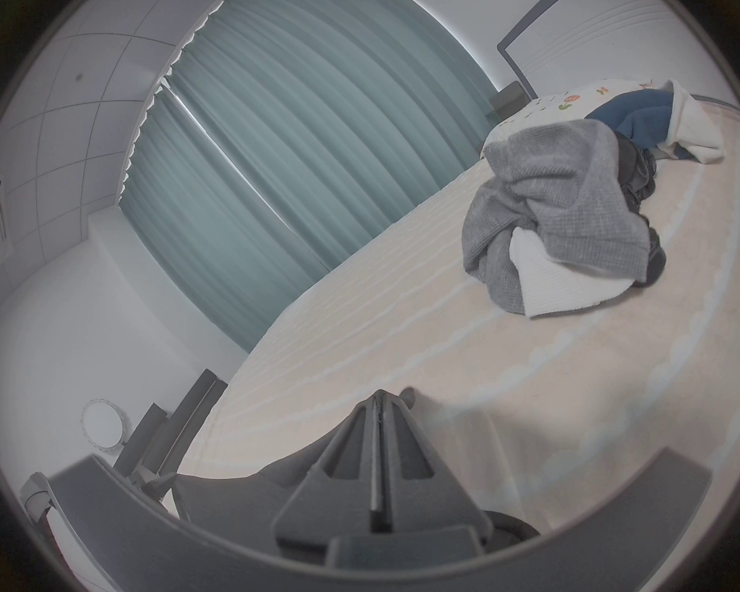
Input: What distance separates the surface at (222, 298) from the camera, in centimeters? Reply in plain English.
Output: From the lens, the surface at (222, 298) is about 188.5 centimeters away.
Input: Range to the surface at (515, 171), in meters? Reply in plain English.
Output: In camera coordinates, the surface at (515, 171) has a depth of 0.158 meters.
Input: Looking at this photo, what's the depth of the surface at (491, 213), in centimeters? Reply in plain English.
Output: The surface at (491, 213) lies at roughly 21.0 centimeters from the camera.
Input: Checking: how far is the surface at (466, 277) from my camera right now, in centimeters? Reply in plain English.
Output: Looking through the camera, the surface at (466, 277) is about 28.0 centimeters away.
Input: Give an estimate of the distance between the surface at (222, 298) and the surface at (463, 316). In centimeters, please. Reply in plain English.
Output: The real-world distance between the surface at (222, 298) and the surface at (463, 316) is approximately 233.3 centimeters.
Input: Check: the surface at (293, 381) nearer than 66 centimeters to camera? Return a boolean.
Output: True
